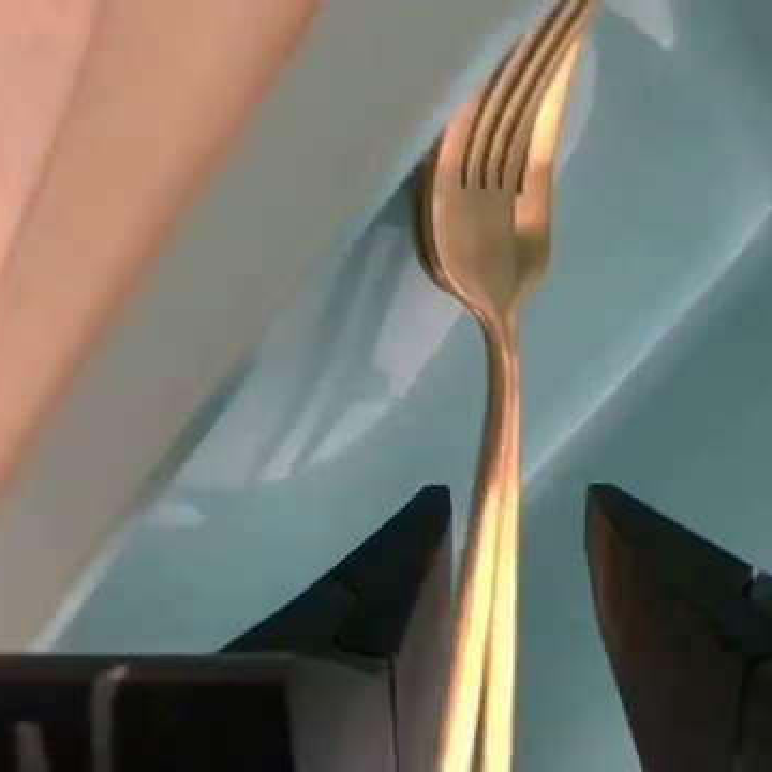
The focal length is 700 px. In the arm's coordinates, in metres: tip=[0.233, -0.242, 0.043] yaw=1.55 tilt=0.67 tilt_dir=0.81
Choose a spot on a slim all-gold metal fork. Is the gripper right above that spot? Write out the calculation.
Slim all-gold metal fork: pixel (500, 301)
Where the gripper would land: (492, 460)
Gap right in the image: about 0.009 m
Gap up in the image: about 0.022 m
Image right, in the arm's axes = (cos(yaw), sin(yaw)) = (cos(1.55), sin(1.55)) = (0.021, 1.000)
Image up, in the arm's axes = (-sin(yaw), cos(yaw)) = (-1.000, 0.021)
Move = gap right * image right + gap up * image up = 0.009 * (0.021, 1.000) + 0.022 * (-1.000, 0.021) = (-0.022, 0.009) m
Goal = tip + move = (0.233, -0.242) + (-0.022, 0.009) = (0.211, -0.233) m
Distance to move = sqrt((-0.022)^2 + 0.009^2) = 0.024 m
Lined up (within 0.02 m)? 0.024 >= 0.02, so no
